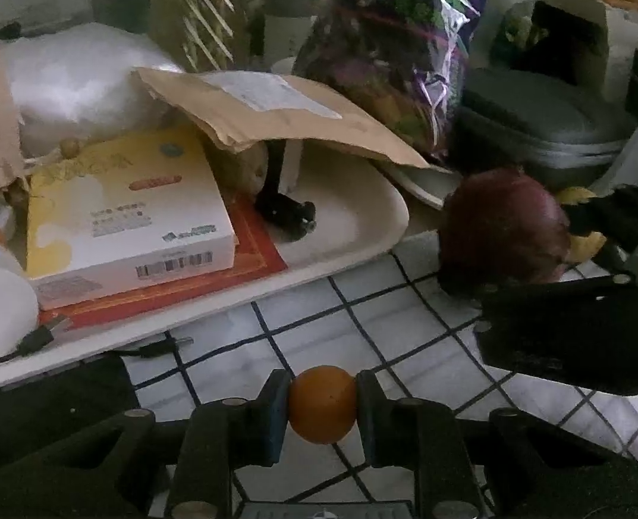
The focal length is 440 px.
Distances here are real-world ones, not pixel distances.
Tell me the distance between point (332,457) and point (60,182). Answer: around 20.6 cm
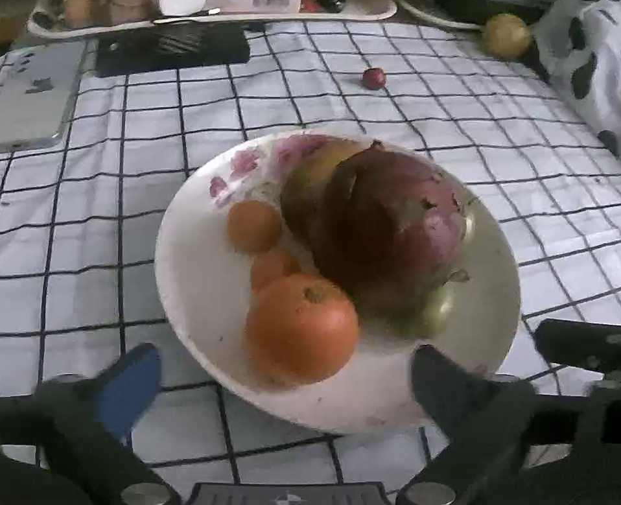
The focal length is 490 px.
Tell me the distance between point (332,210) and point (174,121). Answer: around 20.2 cm
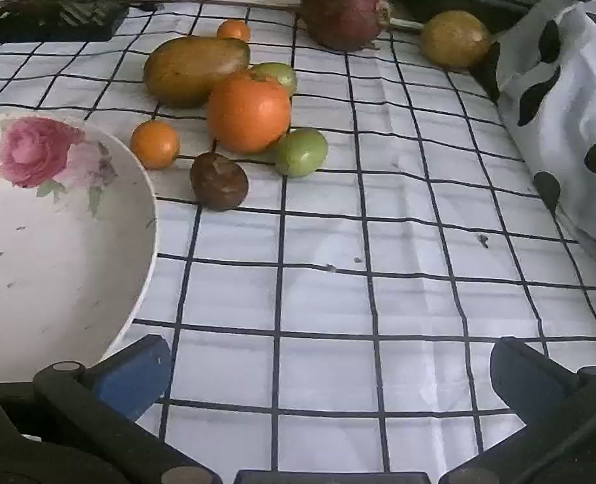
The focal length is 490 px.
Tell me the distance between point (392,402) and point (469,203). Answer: around 15.1 cm
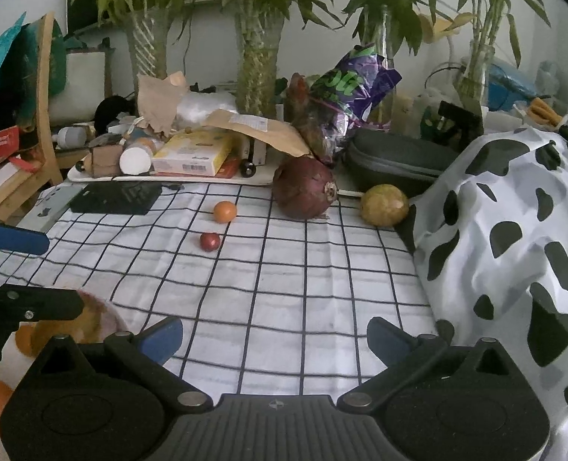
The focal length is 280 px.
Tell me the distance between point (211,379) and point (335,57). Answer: around 99.8 cm
